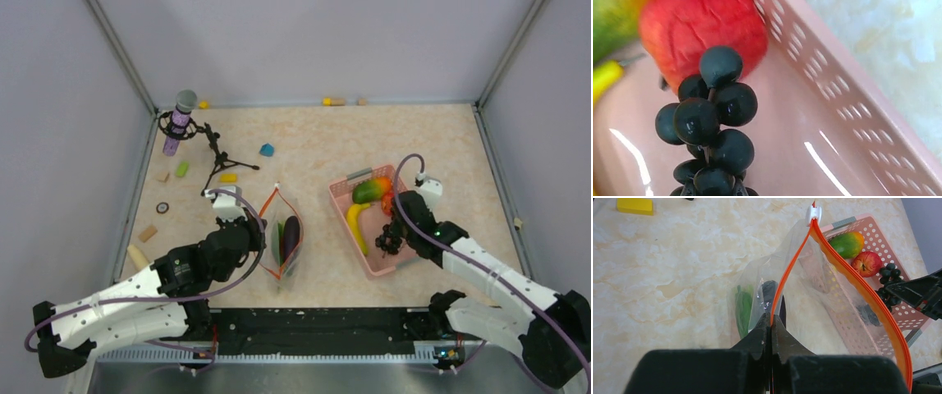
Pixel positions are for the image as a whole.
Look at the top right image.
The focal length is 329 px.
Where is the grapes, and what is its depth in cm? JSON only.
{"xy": [712, 119], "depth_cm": 12.3}
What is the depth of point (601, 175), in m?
0.24
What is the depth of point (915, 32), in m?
0.20
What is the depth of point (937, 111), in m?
0.20
